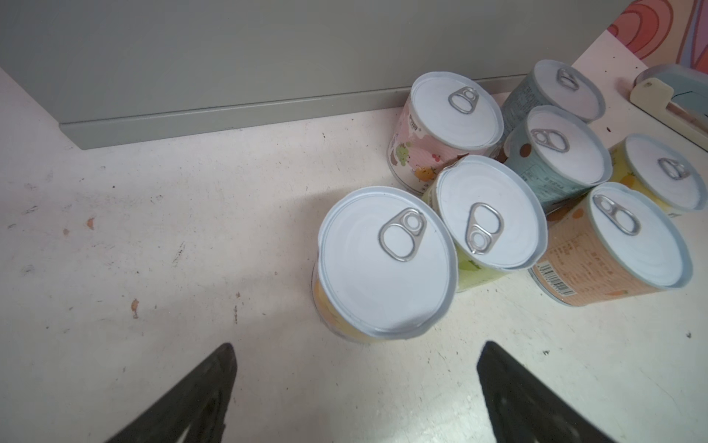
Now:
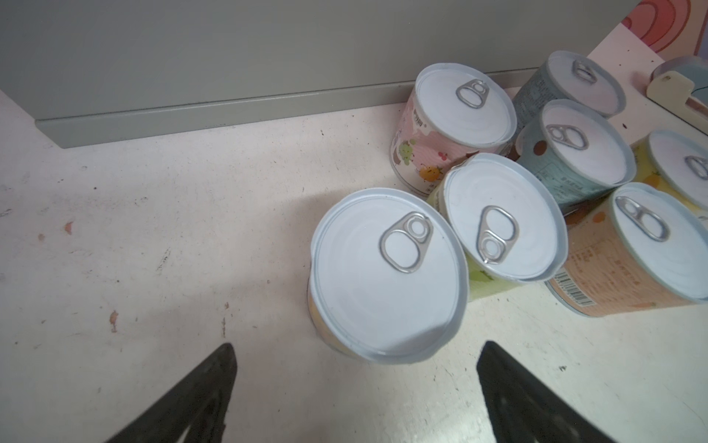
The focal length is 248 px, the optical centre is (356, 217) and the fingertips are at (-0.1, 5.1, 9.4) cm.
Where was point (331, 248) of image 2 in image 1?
[335, 240]
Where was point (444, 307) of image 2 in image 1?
[436, 291]
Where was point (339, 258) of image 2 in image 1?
[343, 249]
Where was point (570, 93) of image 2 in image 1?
[553, 100]
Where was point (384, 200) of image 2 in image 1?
[383, 197]
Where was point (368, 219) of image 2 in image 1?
[369, 214]
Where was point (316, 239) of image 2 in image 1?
[322, 232]
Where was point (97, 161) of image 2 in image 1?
[115, 161]
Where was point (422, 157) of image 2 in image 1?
[417, 159]
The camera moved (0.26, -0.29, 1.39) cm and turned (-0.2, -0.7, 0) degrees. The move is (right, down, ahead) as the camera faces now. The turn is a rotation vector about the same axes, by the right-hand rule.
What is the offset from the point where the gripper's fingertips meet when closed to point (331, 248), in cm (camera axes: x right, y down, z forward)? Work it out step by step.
Match in image 1: (335, 240)
Lens distortion: small, but non-square pixels can throw off triangulation
Estimated depth ≈ 11.0 cm
Right of the camera = (x - centre x) * depth / focal length = (331 - 356) * 11.0 / 248 = -1.1 cm
Down from the camera = (y - centre y) * depth / focal length = (248 - 217) * 11.0 / 248 = 1.4 cm
Offset = (right, down, depth) - fingertips = (-1.1, 1.4, 11.0) - (-0.1, 5.1, 9.4) = (-1.0, -3.7, 1.6) cm
Between the fingers? no
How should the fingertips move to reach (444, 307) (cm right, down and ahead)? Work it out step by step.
Match in image 1: (436, 291)
Lens distortion: small
Without the rotation = (436, 291) rotated by (0.2, 0.7, 0) degrees = (439, 290)
Parallax in y = 290 - 307 = -17 px
Pixels from centre = 290 - 217 = 73 px
Depth = (focal length * move down - pixels from centre * move ahead) / parallax = (248 * (-0.29) - 73 * 1.39) / (-17) = (-71.92 - 101.47) / (-17) = -173.39 / (-17) = 10.2 cm
Right of the camera ≈ 3.6 cm
Down from the camera ≈ 3.5 cm
Offset = (right, down, depth) - fingertips = (3.6, 3.5, 10.2) - (-0.1, 5.1, 9.4) = (3.7, -1.6, 0.8) cm
Between the fingers? maybe
